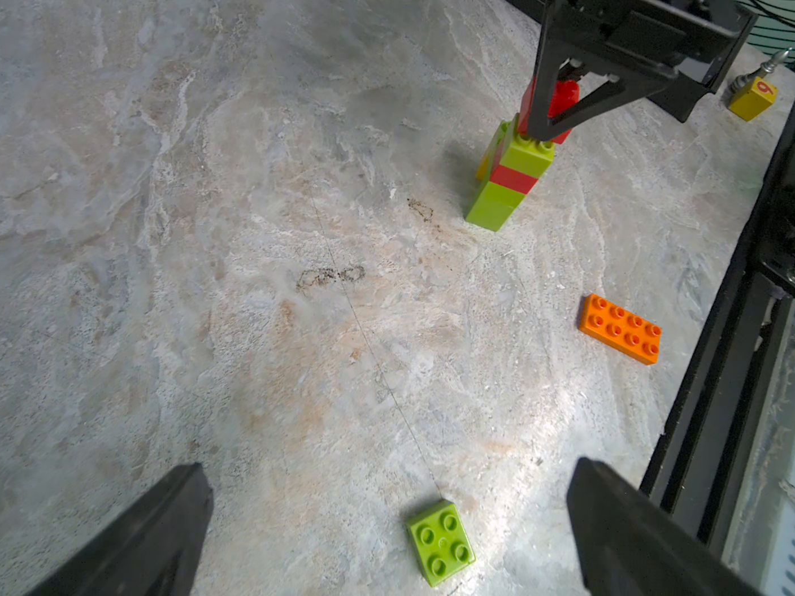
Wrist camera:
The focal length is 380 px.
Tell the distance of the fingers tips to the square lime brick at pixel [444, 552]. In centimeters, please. That's about 19.5 cm.
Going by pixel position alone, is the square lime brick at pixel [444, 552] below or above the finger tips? The square lime brick at pixel [444, 552] appears below the finger tips in the frame.
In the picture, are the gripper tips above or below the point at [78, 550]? The gripper tips appear above the point at [78, 550] in the picture.
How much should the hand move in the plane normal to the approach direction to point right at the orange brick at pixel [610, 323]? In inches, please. Move the gripper 7.4 in to the right and 3.9 in down.
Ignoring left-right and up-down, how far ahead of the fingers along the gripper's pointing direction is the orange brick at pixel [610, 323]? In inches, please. It's 7.9 in.
